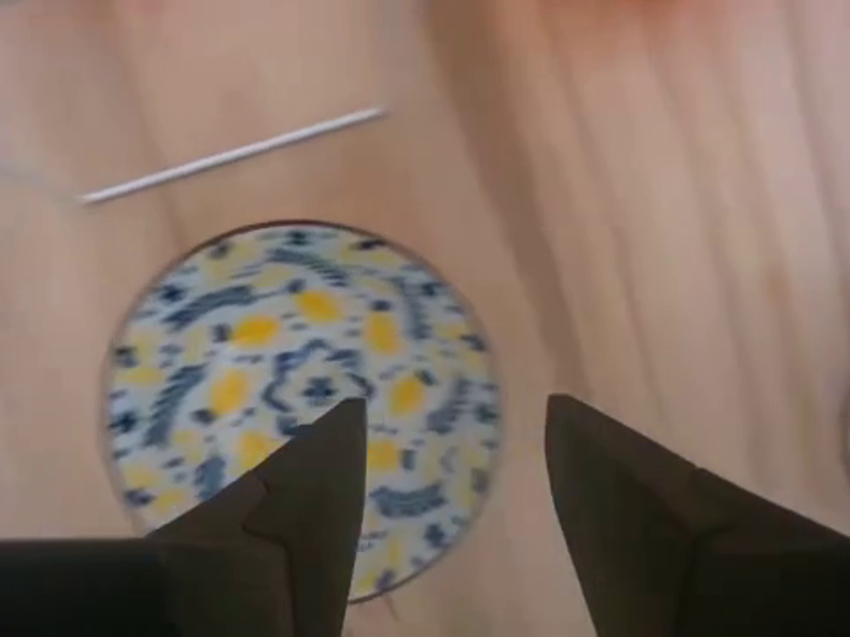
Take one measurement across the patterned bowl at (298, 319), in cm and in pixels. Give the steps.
True size ~ 12.0 cm
Edge pixels: (119, 332), (493, 464)
Apparent size = sqrt((493 - 119)**2 + (464 - 332)**2) = 397 px
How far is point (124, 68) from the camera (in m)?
0.218
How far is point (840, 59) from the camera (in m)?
0.233
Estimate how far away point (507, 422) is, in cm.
23.4
